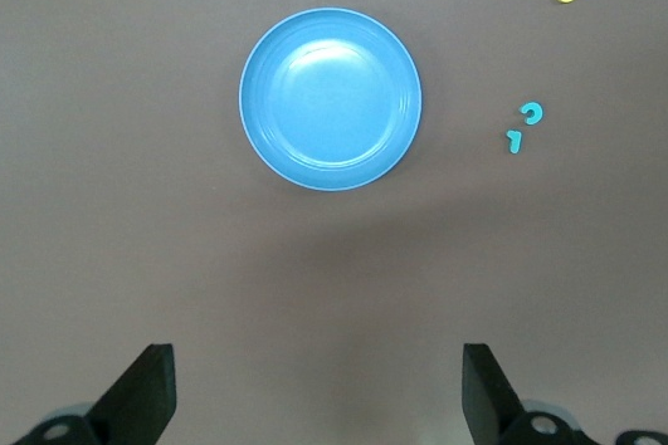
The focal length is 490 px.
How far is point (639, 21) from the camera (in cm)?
52.8
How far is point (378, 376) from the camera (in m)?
0.63
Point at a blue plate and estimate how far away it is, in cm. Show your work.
Location: (331, 96)
Edge pixels: (330, 8), (330, 190)
Apparent size = 190 - 8 = 182 px
Actual size: about 19.7 cm
Distance from the camera = focal length * actual size / apparent size = 490 * 19.7 / 182 = 53.0 cm
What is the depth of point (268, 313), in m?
0.61
